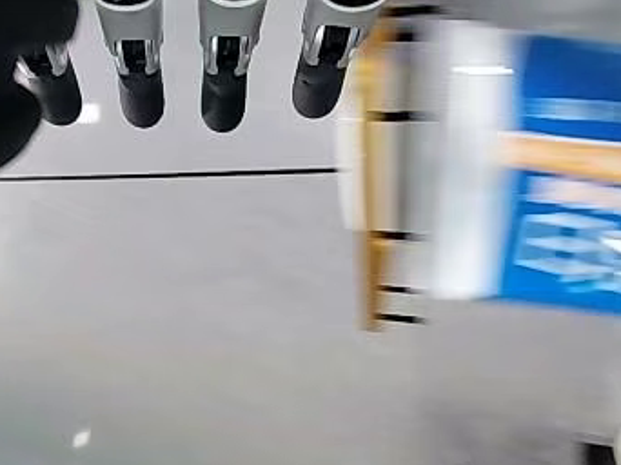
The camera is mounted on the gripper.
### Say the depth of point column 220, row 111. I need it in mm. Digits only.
195

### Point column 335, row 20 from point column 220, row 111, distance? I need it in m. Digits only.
0.062

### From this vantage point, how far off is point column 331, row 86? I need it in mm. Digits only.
191

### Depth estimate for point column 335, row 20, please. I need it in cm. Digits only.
14.5

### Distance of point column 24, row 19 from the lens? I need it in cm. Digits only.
5.9

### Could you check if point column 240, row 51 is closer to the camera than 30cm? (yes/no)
yes

